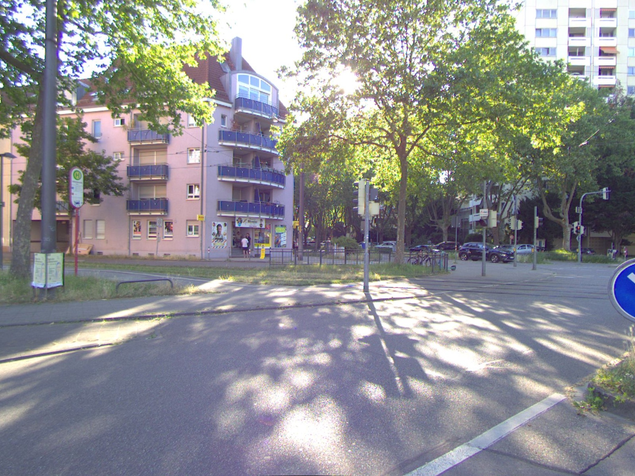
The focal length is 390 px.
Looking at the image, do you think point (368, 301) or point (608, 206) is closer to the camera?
point (368, 301)

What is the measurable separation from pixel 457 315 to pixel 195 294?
6877 mm

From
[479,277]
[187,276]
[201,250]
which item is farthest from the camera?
[201,250]

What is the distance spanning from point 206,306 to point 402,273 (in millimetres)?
11206

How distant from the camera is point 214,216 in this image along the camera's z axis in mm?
31078

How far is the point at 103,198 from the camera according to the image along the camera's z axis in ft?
107

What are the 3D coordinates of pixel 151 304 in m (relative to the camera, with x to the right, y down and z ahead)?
(-3.87, 1.50, 8.97)

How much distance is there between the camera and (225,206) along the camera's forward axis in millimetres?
31364

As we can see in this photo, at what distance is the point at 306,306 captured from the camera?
9.37 metres

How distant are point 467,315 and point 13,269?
13.0 meters

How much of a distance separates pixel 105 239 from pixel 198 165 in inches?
412

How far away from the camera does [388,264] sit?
20808mm

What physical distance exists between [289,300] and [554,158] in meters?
35.6

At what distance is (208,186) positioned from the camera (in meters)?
30.6

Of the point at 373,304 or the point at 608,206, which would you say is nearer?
the point at 373,304

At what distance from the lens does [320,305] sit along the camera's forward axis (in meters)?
9.40

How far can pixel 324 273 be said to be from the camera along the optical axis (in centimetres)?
1699

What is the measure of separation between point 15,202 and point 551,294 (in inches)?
654

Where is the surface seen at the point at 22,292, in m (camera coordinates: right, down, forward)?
(-7.80, 1.39, 10.13)

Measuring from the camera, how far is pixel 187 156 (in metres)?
30.9

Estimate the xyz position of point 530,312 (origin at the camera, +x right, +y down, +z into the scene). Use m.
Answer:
(4.75, 1.61, 8.85)

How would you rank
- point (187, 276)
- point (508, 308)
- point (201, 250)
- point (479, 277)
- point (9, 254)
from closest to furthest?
1. point (508, 308)
2. point (9, 254)
3. point (187, 276)
4. point (479, 277)
5. point (201, 250)

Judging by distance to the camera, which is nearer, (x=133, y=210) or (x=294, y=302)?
(x=294, y=302)
